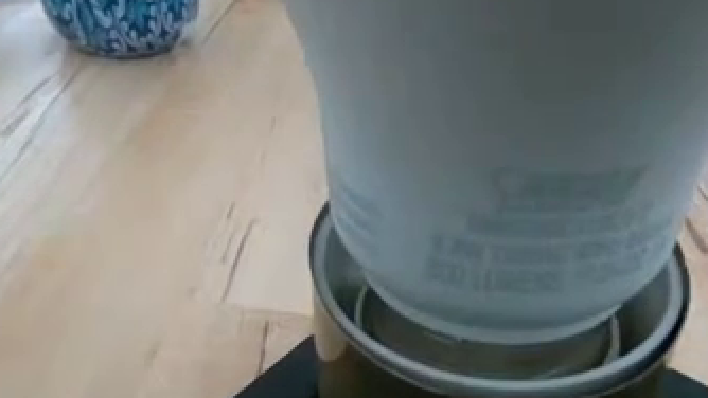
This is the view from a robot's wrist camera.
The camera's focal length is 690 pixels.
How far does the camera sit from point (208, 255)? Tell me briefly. Maybe 18.9cm.
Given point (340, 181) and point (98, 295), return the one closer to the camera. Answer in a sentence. Point (340, 181) is closer.
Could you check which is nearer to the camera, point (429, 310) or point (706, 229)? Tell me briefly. Point (429, 310), by the look of it.
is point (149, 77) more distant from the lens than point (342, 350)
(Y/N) Y.
